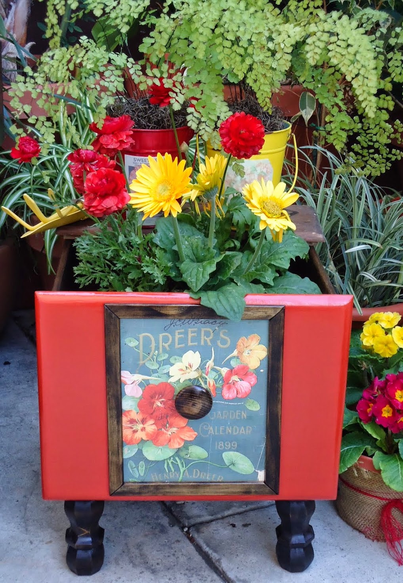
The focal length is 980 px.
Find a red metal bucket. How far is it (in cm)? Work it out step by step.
Location: (153, 146)
Opposite edges: (124, 161), (189, 127)
Size in the image = sqrt((189 - 124)^2 + (161 - 127)^2) = 73 px
True size ≈ 11.0 cm
Depth = focal length * true size / size in the image = 980 * 11.0 / 73 = 147.7 cm
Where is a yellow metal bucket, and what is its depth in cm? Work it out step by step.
Location: (261, 160)
Opposite edges: (226, 185), (291, 134)
Size in the image = sqrt((291 - 226)^2 + (185 - 134)^2) = 83 px
True size ≈ 12.5 cm
Depth = focal length * true size / size in the image = 980 * 12.5 / 83 = 147.6 cm
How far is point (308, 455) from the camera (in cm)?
133.7
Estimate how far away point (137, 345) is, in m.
1.29
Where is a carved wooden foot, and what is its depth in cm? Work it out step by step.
Location: (84, 536)
Opposite edges: (84, 501), (85, 574)
Size in the image = sqrt((85 - 84)^2 + (574 - 501)^2) = 73 px
True size ≈ 10.5 cm
Depth = focal length * true size / size in the image = 980 * 10.5 / 73 = 141.0 cm
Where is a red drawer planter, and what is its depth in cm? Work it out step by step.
Location: (182, 425)
Opposite edges: (40, 406), (343, 406)
Size in the image = 343 - 40 = 303 px
True size ≈ 40.8 cm
Depth = focal length * true size / size in the image = 980 * 40.8 / 303 = 132.0 cm
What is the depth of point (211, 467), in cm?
135.1
